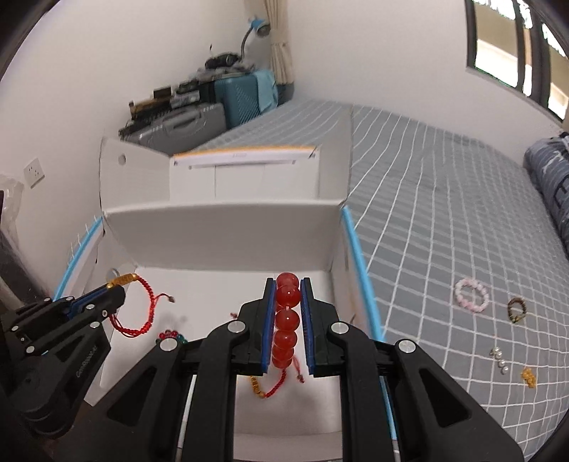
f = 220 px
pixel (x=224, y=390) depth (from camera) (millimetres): 44
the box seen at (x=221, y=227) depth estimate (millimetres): 256
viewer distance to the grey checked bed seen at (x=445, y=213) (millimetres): 434
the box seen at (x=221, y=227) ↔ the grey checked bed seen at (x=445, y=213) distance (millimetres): 493
